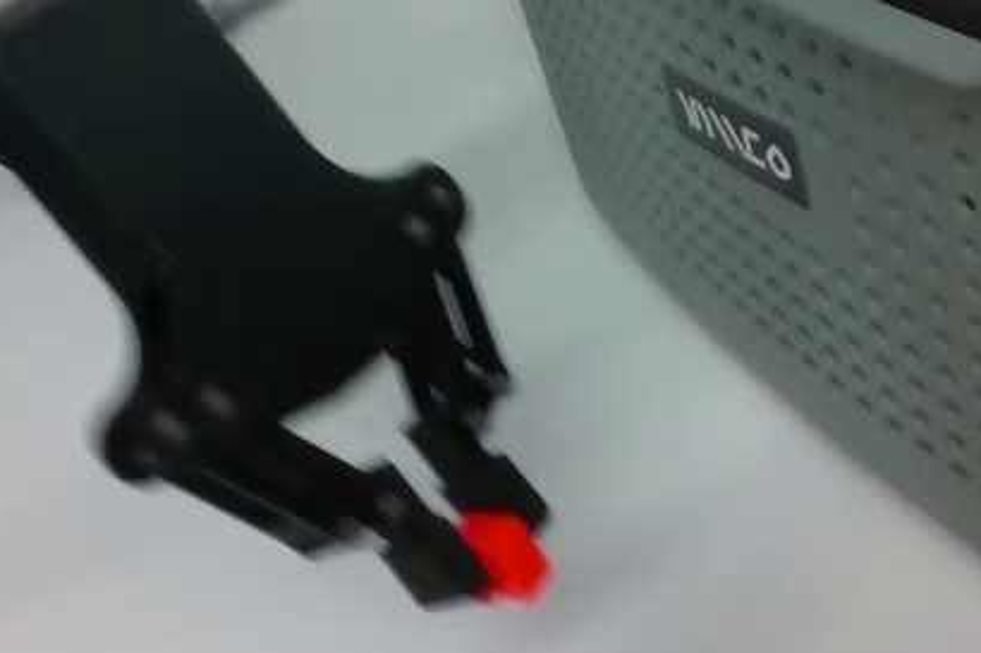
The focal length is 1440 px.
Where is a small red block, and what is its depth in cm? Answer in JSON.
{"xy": [498, 539], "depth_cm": 31.9}
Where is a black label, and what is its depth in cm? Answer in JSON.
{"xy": [716, 123], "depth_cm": 34.6}
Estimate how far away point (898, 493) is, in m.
0.372
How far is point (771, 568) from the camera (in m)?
0.368
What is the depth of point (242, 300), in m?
0.292
